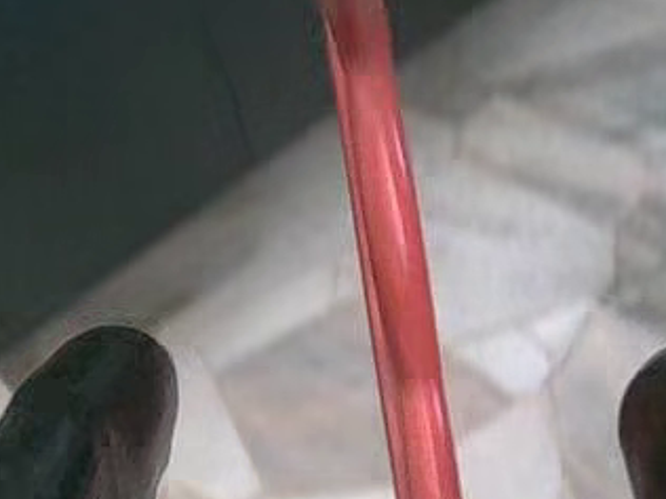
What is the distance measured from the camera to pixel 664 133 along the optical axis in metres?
1.06

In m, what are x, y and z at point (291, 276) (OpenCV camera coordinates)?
(-0.047, 0.036, 1.014)

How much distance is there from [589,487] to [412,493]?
0.78 metres

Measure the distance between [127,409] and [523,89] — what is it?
1.13m

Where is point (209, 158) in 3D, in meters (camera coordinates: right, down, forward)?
(-0.115, -0.083, 0.816)

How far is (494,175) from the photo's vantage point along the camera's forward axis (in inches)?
41.99

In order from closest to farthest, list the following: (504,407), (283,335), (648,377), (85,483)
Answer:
1. (85,483)
2. (648,377)
3. (504,407)
4. (283,335)

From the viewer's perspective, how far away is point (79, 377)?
0.08m

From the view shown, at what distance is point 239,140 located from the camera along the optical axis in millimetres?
829

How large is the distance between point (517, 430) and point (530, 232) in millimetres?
259

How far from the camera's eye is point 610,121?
1091 millimetres

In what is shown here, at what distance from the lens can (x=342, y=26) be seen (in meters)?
0.09

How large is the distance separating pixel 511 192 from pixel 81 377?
0.99m

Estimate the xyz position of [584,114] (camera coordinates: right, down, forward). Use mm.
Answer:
(324, -170, 1107)

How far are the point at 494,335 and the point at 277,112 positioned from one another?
0.33 m

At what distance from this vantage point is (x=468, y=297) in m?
0.95

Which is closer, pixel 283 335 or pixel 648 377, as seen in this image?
pixel 648 377

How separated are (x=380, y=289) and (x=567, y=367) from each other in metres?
0.83

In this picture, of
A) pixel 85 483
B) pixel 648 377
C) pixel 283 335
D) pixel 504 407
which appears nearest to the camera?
pixel 85 483

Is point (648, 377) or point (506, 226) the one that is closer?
point (648, 377)

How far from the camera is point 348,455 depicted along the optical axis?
0.85m

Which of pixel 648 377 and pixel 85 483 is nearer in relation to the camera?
pixel 85 483

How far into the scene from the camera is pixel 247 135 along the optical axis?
0.83m
